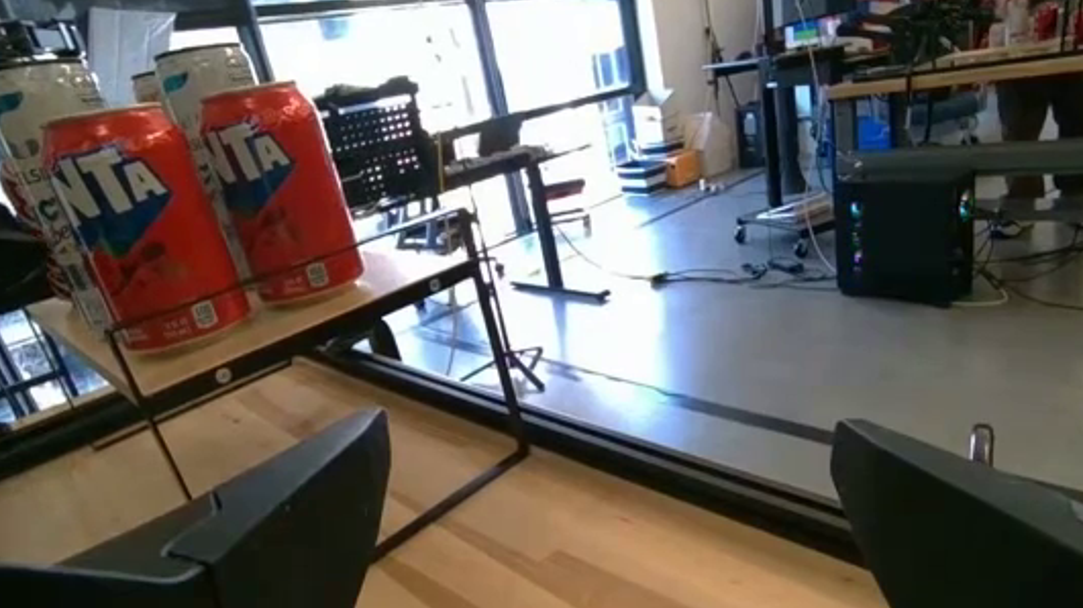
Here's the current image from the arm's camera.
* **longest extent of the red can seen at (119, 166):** 12 centimetres.
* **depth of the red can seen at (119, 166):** 31 centimetres.
